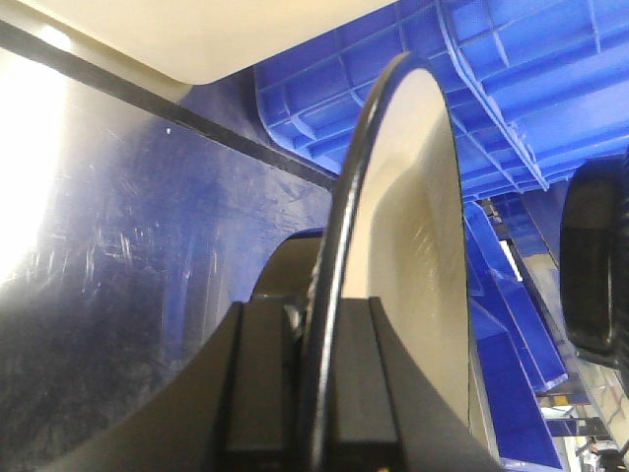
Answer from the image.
In this image, the depth of the surface at [308, 441] is roughly 7cm.
Judging by eye, the surface at [330, 240] is 9cm from the camera.
Seen from the camera, the surface at [459, 103] lies at a depth of 42cm.
The real-world distance between the surface at [465, 370] and the surface at [330, 240] is approximately 16cm.
